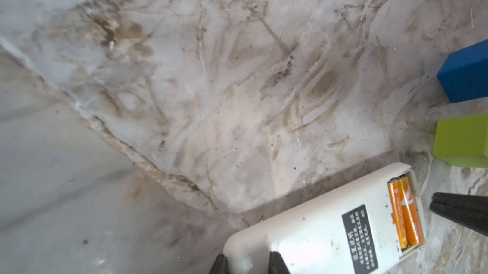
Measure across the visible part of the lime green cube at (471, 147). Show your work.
Actual span ~ 3.7 cm
Edge pixels: (471, 167), (472, 115)
Apparent span = sqrt((472 - 471)**2 + (167 - 115)**2) = 52 px
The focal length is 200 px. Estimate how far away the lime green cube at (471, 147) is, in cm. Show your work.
Depth = focal length * actual span / apparent span = 200 * 3.7 / 52 = 14.2 cm
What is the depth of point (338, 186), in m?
0.133
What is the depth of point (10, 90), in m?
0.081
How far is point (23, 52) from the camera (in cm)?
8.2
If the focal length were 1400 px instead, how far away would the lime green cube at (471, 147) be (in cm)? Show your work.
Depth = focal length * actual span / apparent span = 1400 * 3.7 / 52 = 99.6 cm
